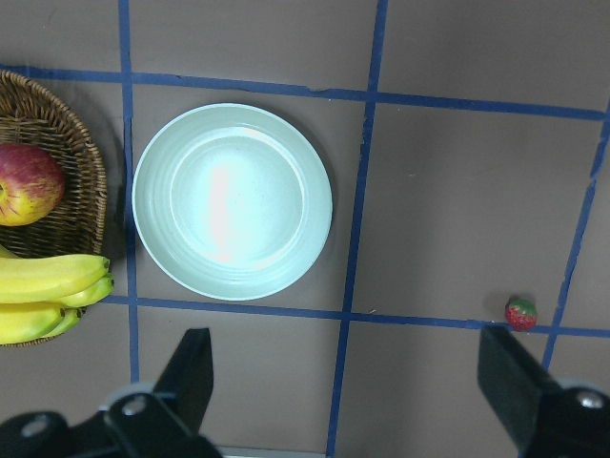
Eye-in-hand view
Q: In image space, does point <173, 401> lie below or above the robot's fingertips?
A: Below.
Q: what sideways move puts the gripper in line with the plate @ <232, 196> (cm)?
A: 10.1 cm to the left.
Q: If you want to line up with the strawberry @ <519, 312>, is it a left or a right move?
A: Right.
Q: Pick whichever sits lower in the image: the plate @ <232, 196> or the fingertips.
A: The fingertips.
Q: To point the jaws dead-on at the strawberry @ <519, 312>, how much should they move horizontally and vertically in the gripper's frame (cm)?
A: 20.2 cm to the right, 11.5 cm down.
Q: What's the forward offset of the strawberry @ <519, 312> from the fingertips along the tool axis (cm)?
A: 30.3 cm.
